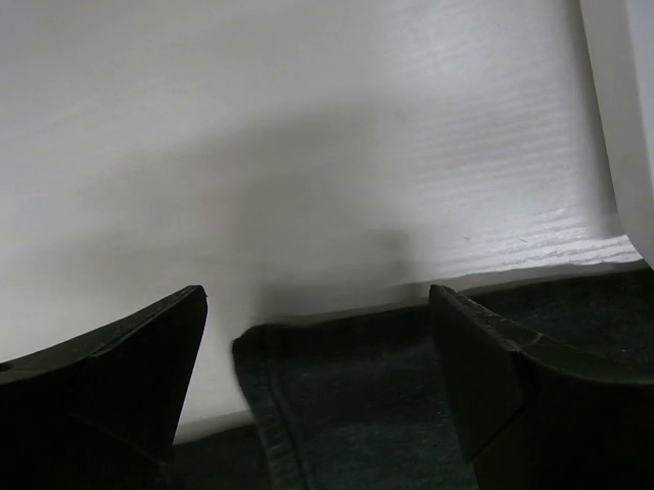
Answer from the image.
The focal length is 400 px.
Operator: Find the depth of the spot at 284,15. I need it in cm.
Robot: 13.7 centimeters
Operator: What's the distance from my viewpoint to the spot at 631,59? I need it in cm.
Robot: 11.9 centimeters
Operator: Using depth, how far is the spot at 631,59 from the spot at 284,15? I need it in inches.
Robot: 4.3 inches
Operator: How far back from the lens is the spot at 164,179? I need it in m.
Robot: 0.159 meters
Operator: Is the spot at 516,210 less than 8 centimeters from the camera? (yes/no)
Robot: no
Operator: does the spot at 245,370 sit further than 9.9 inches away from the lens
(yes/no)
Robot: no
